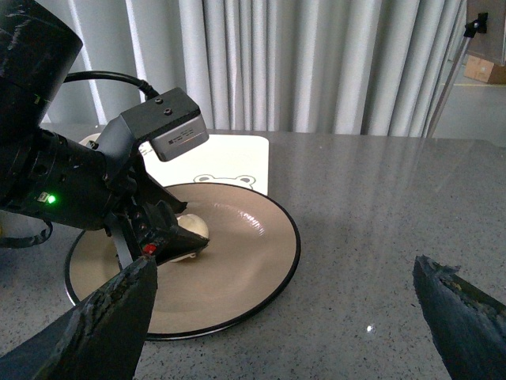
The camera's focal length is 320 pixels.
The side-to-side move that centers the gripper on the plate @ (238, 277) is 2.3 centimeters to the left.
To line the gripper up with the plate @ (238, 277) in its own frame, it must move 14.8 centimeters down.
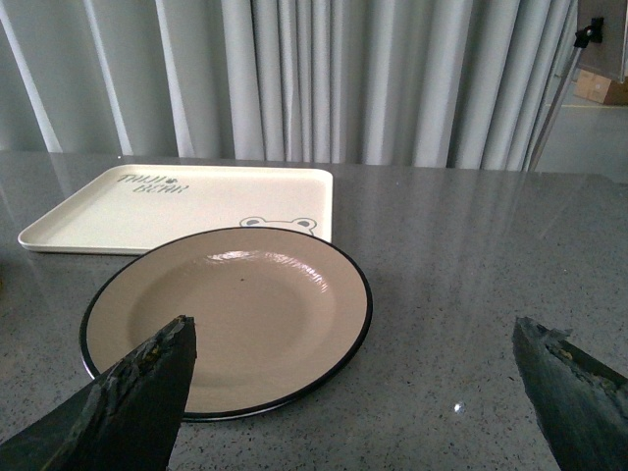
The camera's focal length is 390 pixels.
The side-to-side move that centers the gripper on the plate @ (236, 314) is 7.4 centimeters to the left.
